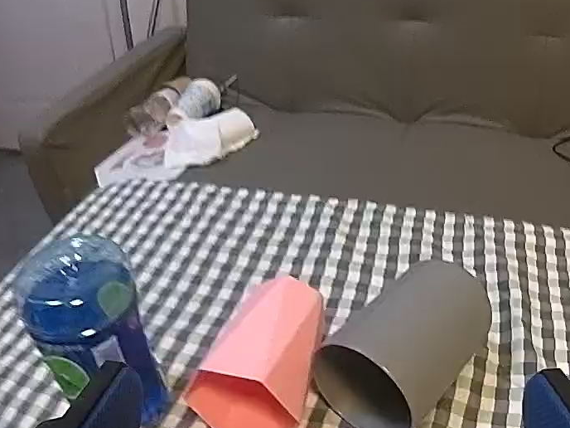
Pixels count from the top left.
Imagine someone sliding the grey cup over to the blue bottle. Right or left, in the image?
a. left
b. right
a
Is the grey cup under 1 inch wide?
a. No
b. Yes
a
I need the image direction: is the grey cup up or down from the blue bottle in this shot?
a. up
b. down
b
